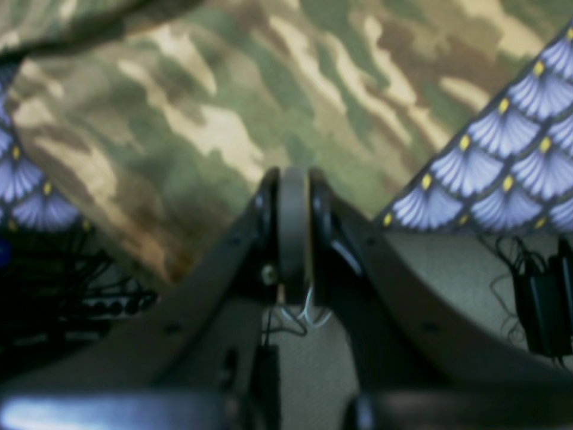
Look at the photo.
[INFO] sensor-to-camouflage fabric near (x=232, y=107) distance: 6.8 in
[INFO] distance the surface at (x=58, y=177) to the camouflage fabric near (x=232, y=107): 3.6 in
[INFO] the surface at (x=10, y=198) depth estimate: 7.2 in
[INFO] Distance (the surface at (x=178, y=76), the surface at (x=397, y=212)): 5.3 in
[INFO] depth to the surface at (x=397, y=212): 6.4 in
[INFO] the surface at (x=178, y=76) depth (from camera): 6.9 in
[INFO] the surface at (x=279, y=148) distance from viewpoint: 6.7 in
